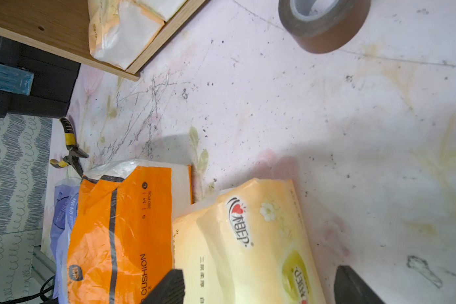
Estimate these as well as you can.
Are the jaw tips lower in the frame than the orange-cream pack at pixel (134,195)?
Yes.
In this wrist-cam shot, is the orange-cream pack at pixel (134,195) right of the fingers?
No.
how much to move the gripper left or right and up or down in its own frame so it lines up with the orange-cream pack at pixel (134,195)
Left 10.3 cm / down 2.2 cm.
